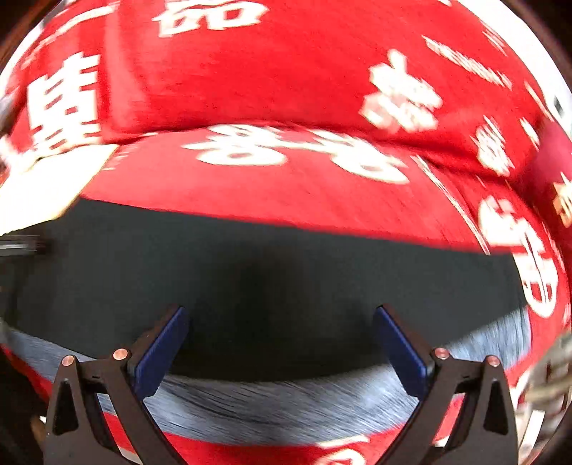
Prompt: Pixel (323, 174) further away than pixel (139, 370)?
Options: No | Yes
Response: Yes

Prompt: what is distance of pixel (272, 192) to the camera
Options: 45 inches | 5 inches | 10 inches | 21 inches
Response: 10 inches

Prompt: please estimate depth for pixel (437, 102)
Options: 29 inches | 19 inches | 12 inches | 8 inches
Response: 12 inches

